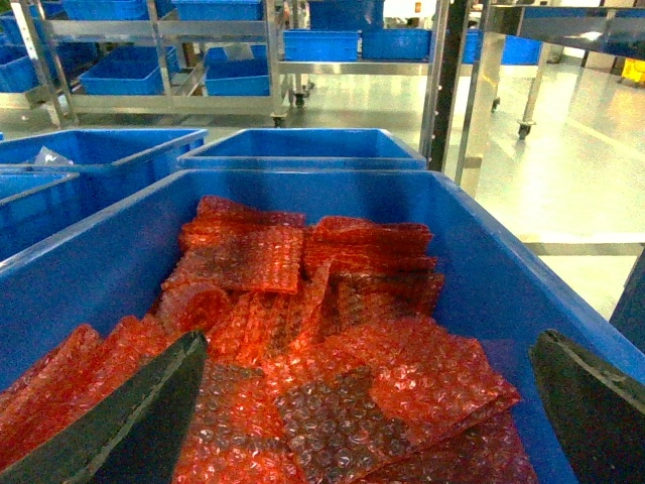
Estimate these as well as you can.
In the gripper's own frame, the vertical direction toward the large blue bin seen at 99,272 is down.
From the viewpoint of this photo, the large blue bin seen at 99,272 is 334 millimetres away.
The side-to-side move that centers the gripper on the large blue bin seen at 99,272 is 202 millimetres left.
